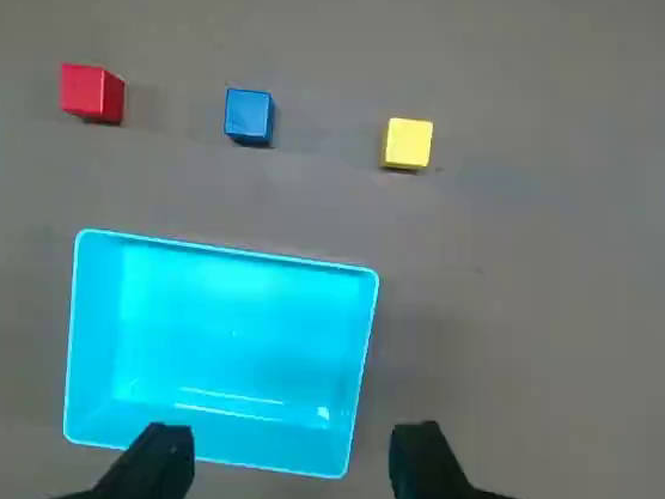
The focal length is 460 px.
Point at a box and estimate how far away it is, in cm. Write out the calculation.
Pixel: (219, 452)
Edge pixels: (199, 459), (229, 249)
Span in the image = √((229 - 199)² + (459 - 249)²) = 212 px
Real span ≈ 25.0 cm
Depth = focal length × real span / span in the image = 460 × 25.0 / 212 = 54.2 cm
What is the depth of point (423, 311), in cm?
59.4
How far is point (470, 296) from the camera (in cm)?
59.2
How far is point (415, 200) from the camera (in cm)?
57.4
